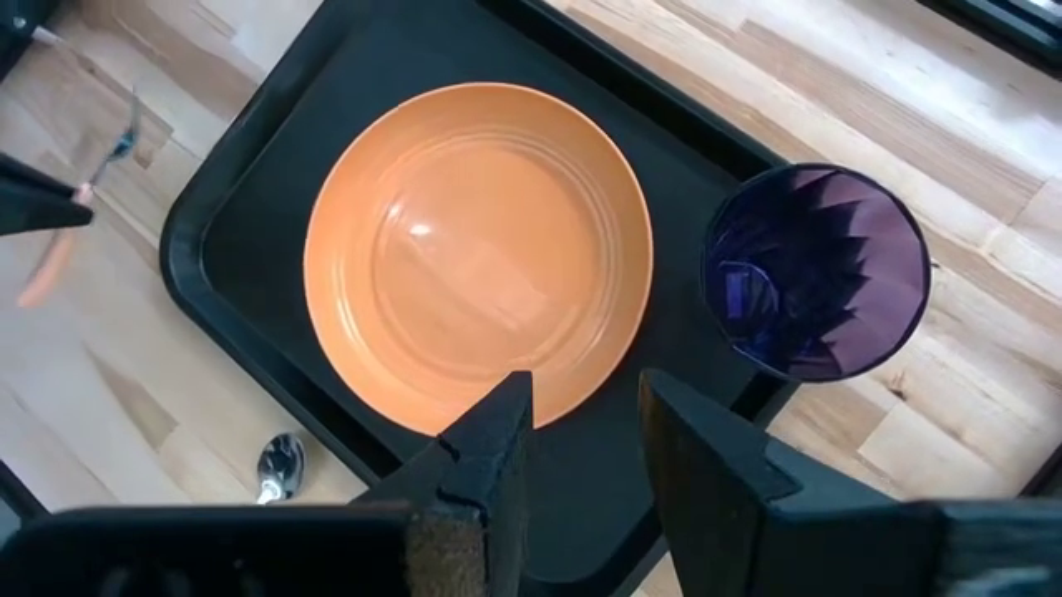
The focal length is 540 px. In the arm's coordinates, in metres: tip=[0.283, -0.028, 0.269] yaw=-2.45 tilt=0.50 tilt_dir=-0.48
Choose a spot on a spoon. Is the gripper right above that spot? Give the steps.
Spoon: pixel (282, 461)
Spot straight below the gripper: (638, 366)
Error right in the picture ≈ -0.263 m
Error up in the picture ≈ -0.074 m
Picture right, in the arm's axes = (cos(yaw), sin(yaw)) = (cos(-2.45), sin(-2.45)) = (-0.770, -0.638)
Picture up, in the arm's axes = (-sin(yaw), cos(yaw)) = (0.638, -0.770)
Move = error right × picture right + error up × picture up = -0.263 × (-0.770, -0.638) + (-0.074) × (0.638, -0.770) = (0.155, 0.225) m
Target = tip + move = (0.283, -0.028) + (0.155, 0.225) = (0.438, 0.197) m
Distance to move = √(0.155² + 0.225²) = 0.273 m
Lined up (within 0.02 m)? 0.273 ≥ 0.02, so no
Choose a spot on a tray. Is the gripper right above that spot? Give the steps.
Tray: pixel (377, 50)
Spot straight below the gripper: (638, 366)
Error right in the picture ≈ -0.206 m
Error up in the picture ≈ 0.253 m
Picture right, in the arm's axes = (cos(yaw), sin(yaw)) = (cos(-2.45), sin(-2.45)) = (-0.770, -0.638)
Picture up, in the arm's axes = (-sin(yaw), cos(yaw)) = (0.638, -0.770)
Move = error right × picture right + error up × picture up = -0.206 × (-0.770, -0.638) + 0.253 × (0.638, -0.770) = (0.320, -0.063) m
Target = tip + move = (0.283, -0.028) + (0.320, -0.063) = (0.603, -0.091) m
Distance to move = √(0.320² + (-0.063)²) = 0.326 m
Lined up (within 0.02 m)? 0.326 ≥ 0.02, so no
